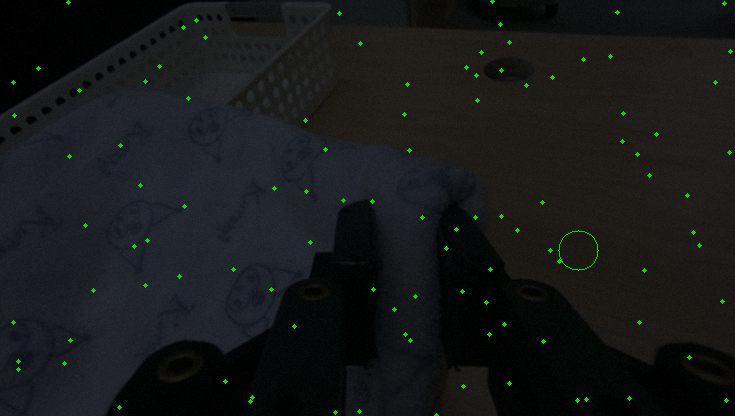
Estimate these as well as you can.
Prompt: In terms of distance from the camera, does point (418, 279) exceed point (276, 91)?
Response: No.

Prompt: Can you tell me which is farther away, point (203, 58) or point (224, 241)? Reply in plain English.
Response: Between point (203, 58) and point (224, 241), the more distant from the lens is point (203, 58).

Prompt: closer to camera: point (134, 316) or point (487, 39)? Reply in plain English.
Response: Between point (134, 316) and point (487, 39), the one closer to the camera is point (134, 316).

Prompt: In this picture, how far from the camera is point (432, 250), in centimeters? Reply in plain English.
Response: Point (432, 250) is at a depth of 8.6 centimetres.

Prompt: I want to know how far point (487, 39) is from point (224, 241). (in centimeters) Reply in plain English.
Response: From point (487, 39) to point (224, 241) it is 42.5 centimetres.

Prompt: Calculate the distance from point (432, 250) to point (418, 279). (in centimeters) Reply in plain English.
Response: The real-world distance between point (432, 250) and point (418, 279) is approximately 0.7 centimetres.

